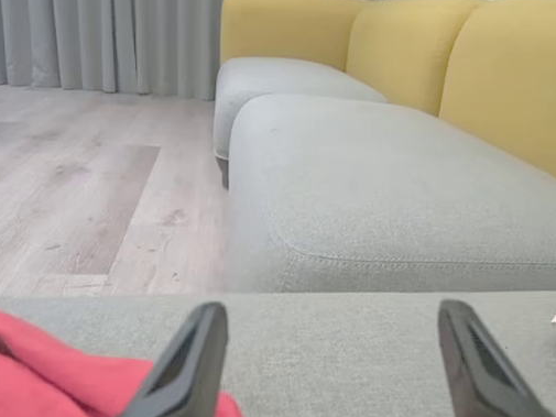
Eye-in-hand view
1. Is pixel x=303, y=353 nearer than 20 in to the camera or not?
yes
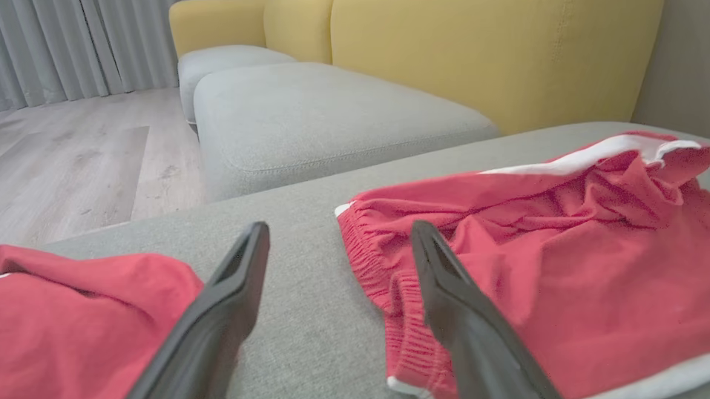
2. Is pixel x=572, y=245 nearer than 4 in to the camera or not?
no
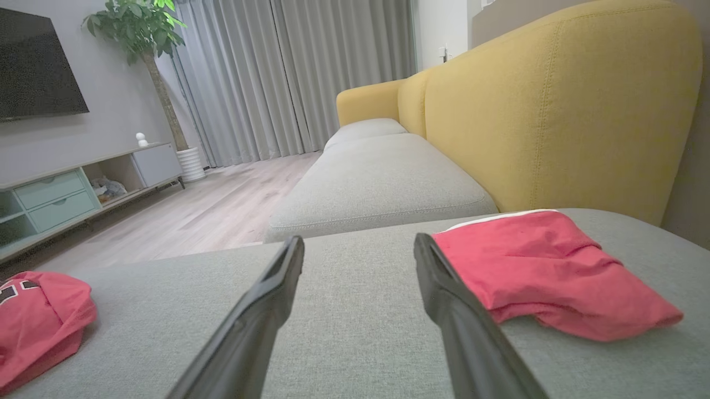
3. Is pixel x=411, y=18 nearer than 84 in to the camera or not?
no
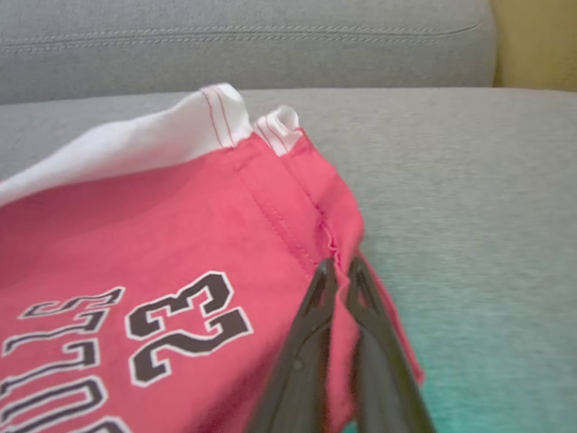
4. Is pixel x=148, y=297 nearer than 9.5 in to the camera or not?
yes
